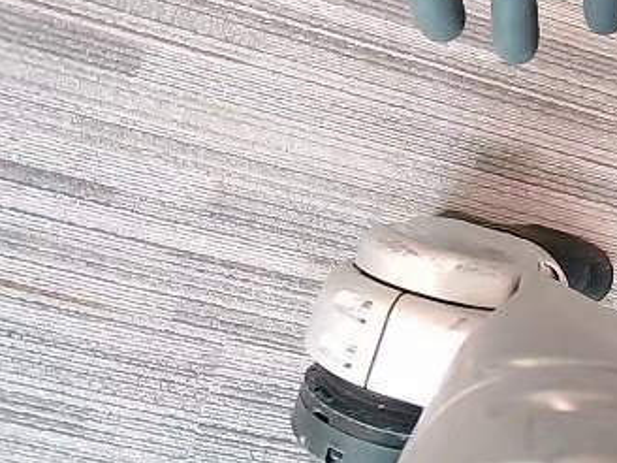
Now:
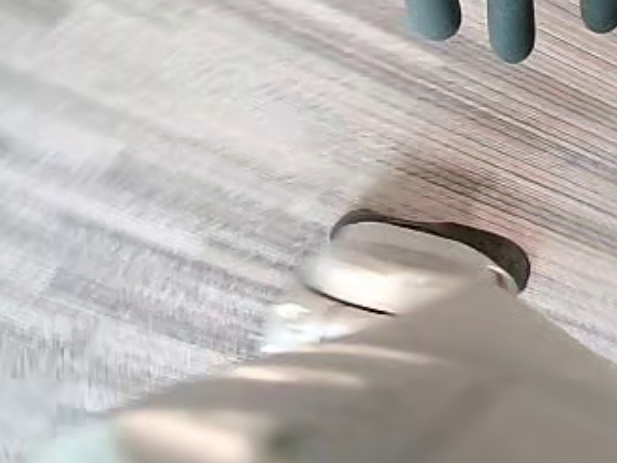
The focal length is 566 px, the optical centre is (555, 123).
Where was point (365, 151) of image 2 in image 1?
[441, 155]
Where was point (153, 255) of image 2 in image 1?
[263, 277]
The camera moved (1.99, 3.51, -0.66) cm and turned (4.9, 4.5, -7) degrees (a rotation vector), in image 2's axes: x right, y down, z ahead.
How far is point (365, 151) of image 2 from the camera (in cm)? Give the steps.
In image 1: (441, 155)
Lens distortion: small
With the camera's turn undone = (441, 155) rotated by (-4.9, -4.5, 7) degrees = (387, 188)
Disparity in y = 188 − 151 = 37 px
Pixels from centre = 188 − 123 = 65 px
Depth = (focal length × move down − pixels from centre × move ahead) ÷ disparity = (566 × 3.51 − 65 × (-0.66)) ÷ 37 = (1986.66 − (-42.9)) ÷ 37 = 2029.56 ÷ 37 = 54.9 cm
